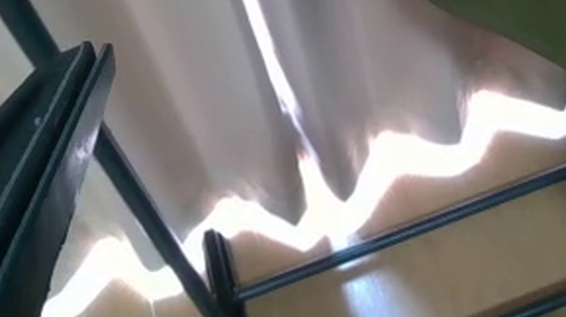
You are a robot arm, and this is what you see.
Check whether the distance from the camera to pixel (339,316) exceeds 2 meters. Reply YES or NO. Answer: NO.
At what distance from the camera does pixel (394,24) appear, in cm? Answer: Somewhere near 77.1 centimeters.
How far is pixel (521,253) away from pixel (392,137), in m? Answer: That's roughly 0.239 meters.
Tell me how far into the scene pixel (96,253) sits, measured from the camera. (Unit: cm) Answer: Roughly 95.2 centimeters.
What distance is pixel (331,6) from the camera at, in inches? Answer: That's 27.5 inches.
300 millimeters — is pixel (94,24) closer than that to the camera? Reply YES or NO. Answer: NO.
